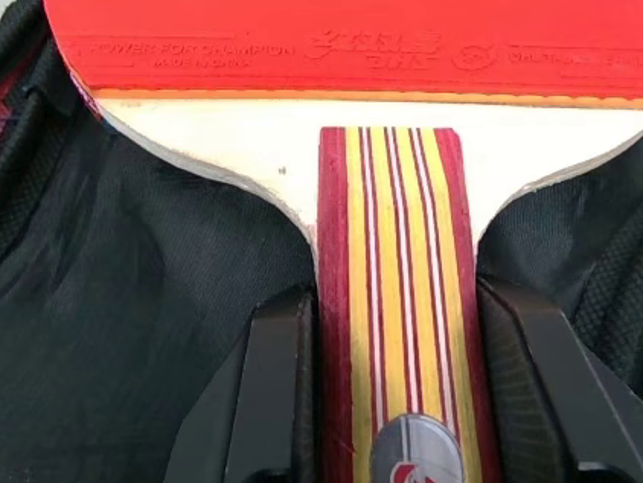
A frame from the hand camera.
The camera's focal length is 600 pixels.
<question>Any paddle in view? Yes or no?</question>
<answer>yes</answer>
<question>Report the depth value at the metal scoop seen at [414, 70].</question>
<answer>metal scoop not found</answer>
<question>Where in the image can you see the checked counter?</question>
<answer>checked counter not visible</answer>
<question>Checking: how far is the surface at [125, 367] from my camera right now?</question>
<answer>10.7 centimetres</answer>
